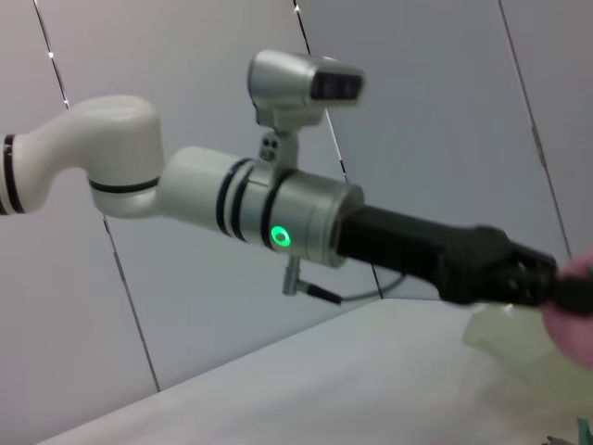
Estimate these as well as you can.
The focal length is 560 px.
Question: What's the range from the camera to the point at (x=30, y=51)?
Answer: 0.795 m

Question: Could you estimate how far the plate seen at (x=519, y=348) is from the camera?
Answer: 0.502 m

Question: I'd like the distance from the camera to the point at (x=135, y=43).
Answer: 0.853 m

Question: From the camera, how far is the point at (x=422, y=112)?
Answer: 0.765 m

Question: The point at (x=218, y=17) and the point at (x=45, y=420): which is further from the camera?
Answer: the point at (x=218, y=17)

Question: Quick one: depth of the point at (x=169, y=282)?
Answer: 0.843 m

